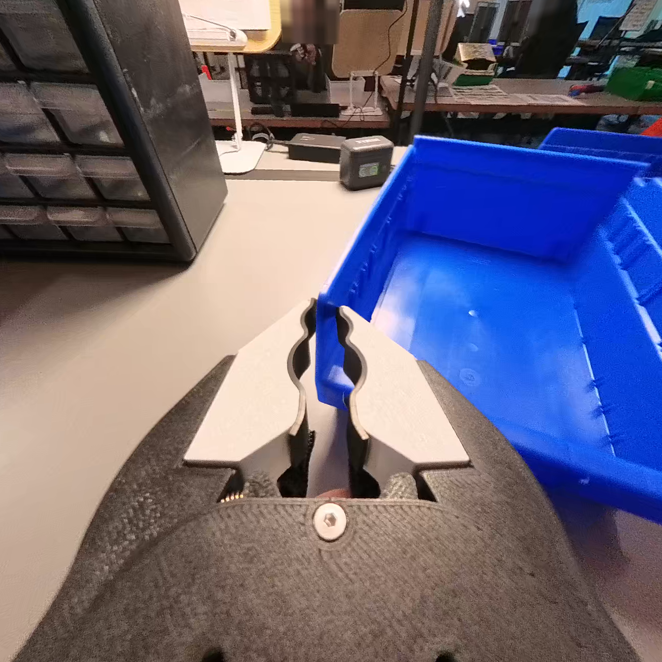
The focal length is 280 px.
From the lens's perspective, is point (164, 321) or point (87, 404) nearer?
point (87, 404)

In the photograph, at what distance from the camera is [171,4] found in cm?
25.1

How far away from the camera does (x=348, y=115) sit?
148.6cm

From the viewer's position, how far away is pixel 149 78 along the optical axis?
225 millimetres

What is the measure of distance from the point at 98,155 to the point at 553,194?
432 mm

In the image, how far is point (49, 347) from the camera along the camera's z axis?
23.7 centimetres

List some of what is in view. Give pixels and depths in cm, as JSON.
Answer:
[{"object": "cabinet", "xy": [107, 125], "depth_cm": 22.2}, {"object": "grey battery block", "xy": [365, 163], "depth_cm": 42.2}]

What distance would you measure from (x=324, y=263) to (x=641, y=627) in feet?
1.080

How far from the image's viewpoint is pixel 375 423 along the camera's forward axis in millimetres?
73

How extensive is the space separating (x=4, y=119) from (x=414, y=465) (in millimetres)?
379

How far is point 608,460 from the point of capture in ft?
0.411

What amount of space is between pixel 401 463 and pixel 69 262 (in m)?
0.415

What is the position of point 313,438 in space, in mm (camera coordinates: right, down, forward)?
(-12, 73, 189)

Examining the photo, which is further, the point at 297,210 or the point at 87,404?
the point at 297,210

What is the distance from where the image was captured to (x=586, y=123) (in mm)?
1577

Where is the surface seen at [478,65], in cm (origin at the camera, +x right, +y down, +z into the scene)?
(86.7, -156.6, 163.7)

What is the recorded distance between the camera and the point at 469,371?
22.8 centimetres

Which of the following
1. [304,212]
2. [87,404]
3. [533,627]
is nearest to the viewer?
[533,627]
